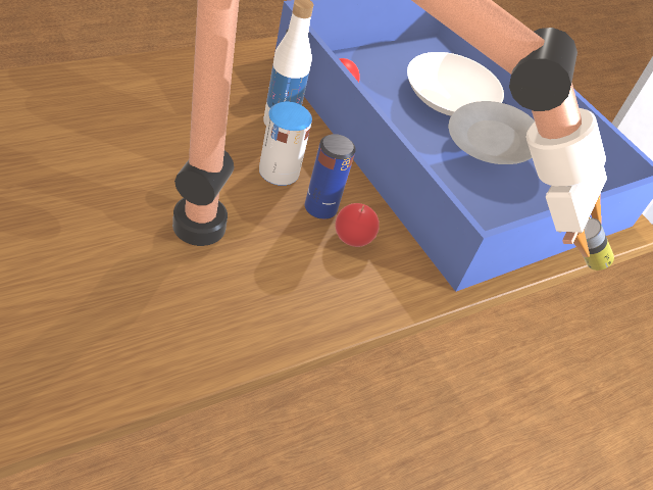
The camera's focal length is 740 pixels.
What's the camera depth reading for the spot at (153, 341) (feet)? Return JSON.
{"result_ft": 3.1}
How much distance separates the camera from the bowl at (452, 82) (feet)? Return JSON.
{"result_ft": 4.8}
What distance is the plate at (492, 132) from the camera at (feet)? Return JSON.
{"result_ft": 4.4}
please estimate depth for the bottle at (292, 59)
I need it in feet. Return JSON.
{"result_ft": 3.8}
Distance of the spot at (484, 463) from the lens (feet)? Return JSON.
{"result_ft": 6.3}
Check whether the distance from the camera to the battery at (597, 246) is below 2.1 ft. Return JSON.
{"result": false}
camera to the spot at (349, 365) distance pls
I need it in feet. Return JSON.
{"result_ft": 6.7}
Tell me the distance from the viewpoint to the spot at (126, 443). I need it in feet. Return JSON.
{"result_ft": 5.8}
